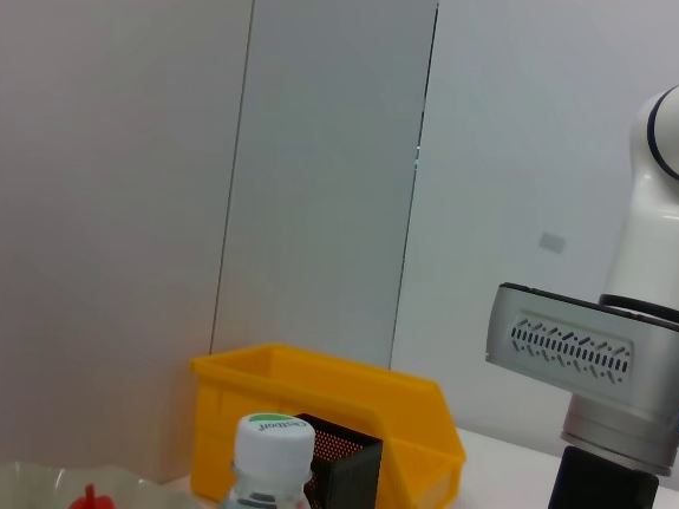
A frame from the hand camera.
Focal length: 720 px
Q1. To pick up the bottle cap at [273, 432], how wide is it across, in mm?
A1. 30 millimeters

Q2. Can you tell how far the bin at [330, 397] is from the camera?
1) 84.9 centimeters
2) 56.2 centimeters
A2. 2

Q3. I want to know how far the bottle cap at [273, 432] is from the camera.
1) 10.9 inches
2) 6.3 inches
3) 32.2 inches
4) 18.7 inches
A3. 1

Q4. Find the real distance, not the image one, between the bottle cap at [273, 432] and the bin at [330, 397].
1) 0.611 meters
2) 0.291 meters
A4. 2

